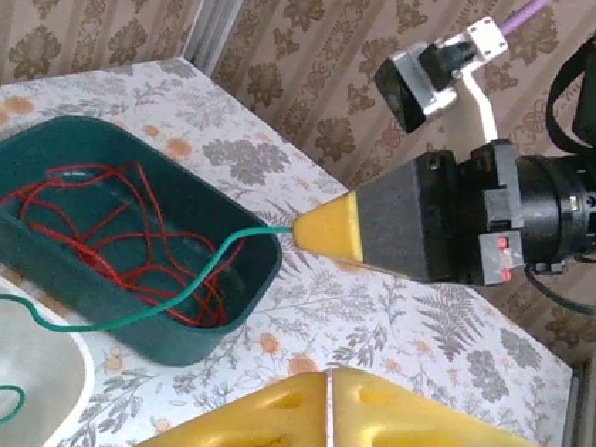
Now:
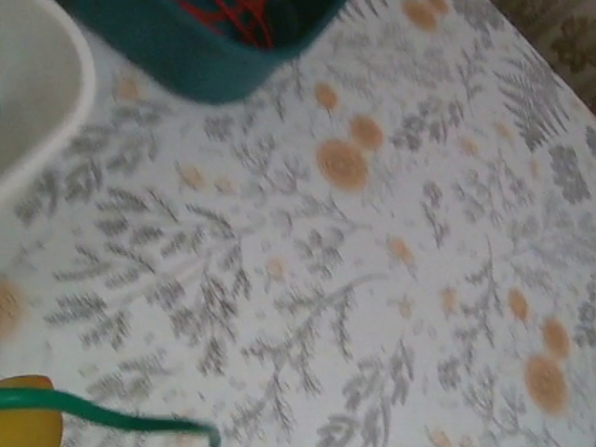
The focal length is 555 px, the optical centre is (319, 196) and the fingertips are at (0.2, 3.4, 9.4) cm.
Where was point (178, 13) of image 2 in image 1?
[150, 313]
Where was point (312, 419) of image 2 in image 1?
out of view
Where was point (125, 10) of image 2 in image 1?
[114, 311]
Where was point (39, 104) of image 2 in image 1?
[53, 390]
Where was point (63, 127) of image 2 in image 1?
[71, 408]
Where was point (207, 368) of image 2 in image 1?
out of view
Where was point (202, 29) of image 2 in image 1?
[167, 320]
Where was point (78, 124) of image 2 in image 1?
[82, 404]
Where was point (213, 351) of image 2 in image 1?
out of view
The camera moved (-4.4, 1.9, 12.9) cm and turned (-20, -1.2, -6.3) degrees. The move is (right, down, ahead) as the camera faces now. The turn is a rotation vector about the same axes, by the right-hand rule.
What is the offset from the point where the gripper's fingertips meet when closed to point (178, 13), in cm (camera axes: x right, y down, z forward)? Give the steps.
Same point in image 1: (150, 313)
Lens distortion: small
Corrected for the turn = (150, 313) rotated by (20, 1.2, 6.3) degrees = (163, 99)
Shift in y = 99 - 13 = 86 px
Pixels from centre = 99 - 196 = -97 px
Depth = (focal length × move down - pixels from centre × move ahead) / shift = (555 × 1.9 - (-97) × 12.9) / 86 = (1054.5 - (-1251.3)) / 86 = 2305.8 / 86 = 26.8 cm
Right of the camera ≈ -6.9 cm
Down from the camera ≈ -8.9 cm
From the fingertips = (right, down, depth) - fingertips = (-6.9, -8.9, 26.8) - (0.2, 3.4, 9.4) = (-7.1, -12.3, 17.4) cm
Between the fingers? no
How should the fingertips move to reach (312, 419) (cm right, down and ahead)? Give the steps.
Same point in image 1: out of view, so can't triangulate
Depth ≈ 27.5 cm
Right of the camera = (x - centre x) × depth / focal length = (312 - 319) × 27.5 / 555 = -0.3 cm
Down from the camera = (y - centre y) × depth / focal length = (419 - 196) × 27.5 / 555 = 11.0 cm
From the fingertips = (right, down, depth) - fingertips = (-0.3, 11.0, 27.5) - (0.2, 3.4, 9.4) = (-0.5, 7.6, 18.1) cm
Between the fingers? no
